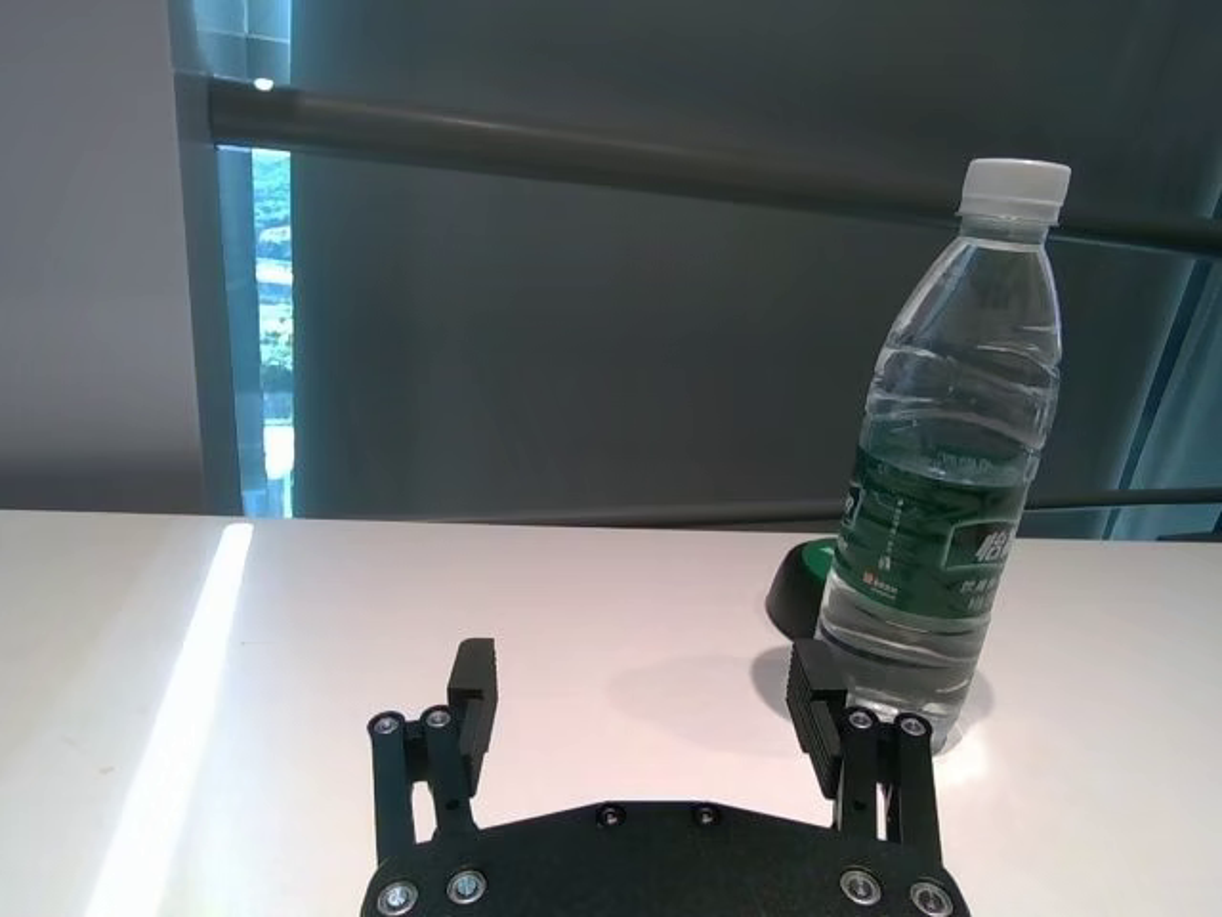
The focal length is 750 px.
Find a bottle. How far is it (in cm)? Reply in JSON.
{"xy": [961, 402], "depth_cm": 25.4}
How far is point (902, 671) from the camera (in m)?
0.286
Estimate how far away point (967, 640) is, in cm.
28.2
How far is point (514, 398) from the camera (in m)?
0.924
